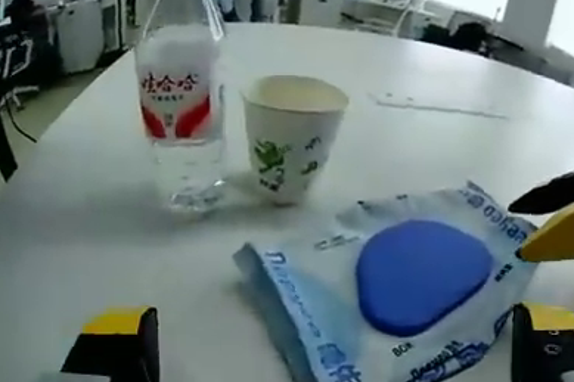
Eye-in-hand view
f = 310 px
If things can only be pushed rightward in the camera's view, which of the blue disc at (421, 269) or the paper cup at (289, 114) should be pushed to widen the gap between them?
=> the blue disc
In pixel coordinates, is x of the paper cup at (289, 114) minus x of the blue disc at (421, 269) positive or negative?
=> negative
